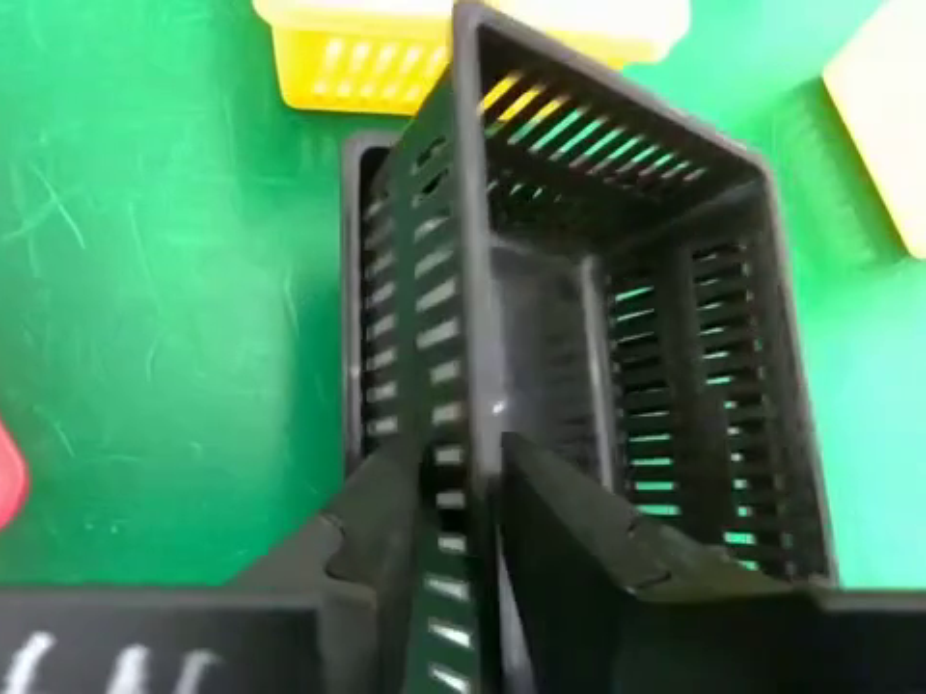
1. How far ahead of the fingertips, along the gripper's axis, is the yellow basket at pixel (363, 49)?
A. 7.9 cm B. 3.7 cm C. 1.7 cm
A
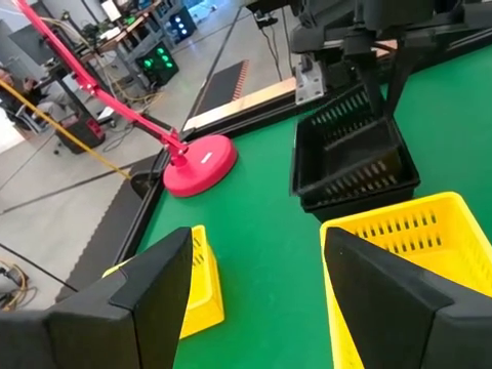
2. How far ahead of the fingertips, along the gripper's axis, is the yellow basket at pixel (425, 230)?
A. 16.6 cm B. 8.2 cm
A
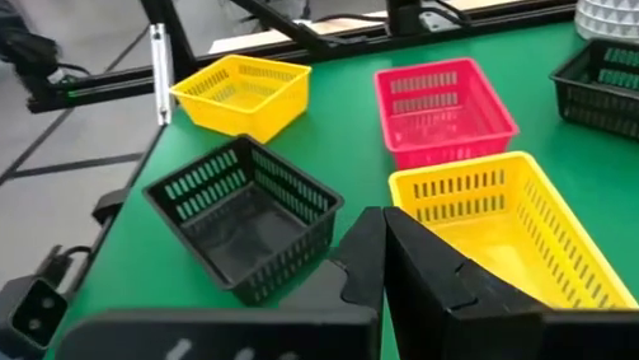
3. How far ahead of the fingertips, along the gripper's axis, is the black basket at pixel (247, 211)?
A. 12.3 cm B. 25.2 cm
B
